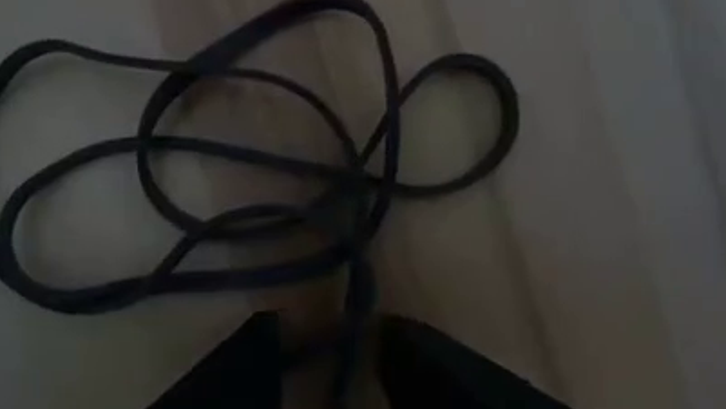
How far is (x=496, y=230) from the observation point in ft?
0.352

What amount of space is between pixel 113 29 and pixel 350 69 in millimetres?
43

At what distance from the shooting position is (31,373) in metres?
0.098

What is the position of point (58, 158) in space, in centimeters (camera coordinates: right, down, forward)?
(-5.5, -0.8, 10.0)

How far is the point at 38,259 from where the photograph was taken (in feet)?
0.324

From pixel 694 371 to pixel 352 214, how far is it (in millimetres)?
66

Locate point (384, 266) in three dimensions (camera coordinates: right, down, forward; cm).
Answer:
(0.3, 1.1, 10.5)

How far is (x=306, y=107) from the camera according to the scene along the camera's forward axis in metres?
0.104

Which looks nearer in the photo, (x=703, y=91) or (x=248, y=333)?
(x=248, y=333)

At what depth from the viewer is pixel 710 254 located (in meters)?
0.111

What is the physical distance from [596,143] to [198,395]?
0.262 feet

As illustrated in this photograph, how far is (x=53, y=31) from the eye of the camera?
0.100m

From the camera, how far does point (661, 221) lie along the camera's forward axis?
11.0 cm

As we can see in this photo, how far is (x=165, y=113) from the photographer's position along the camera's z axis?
10.2cm

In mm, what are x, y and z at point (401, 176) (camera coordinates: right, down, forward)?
(6, -5, 106)

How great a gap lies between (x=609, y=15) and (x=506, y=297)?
0.052 metres

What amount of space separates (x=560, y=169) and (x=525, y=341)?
3.1cm

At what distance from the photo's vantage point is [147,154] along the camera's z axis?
10.1 centimetres
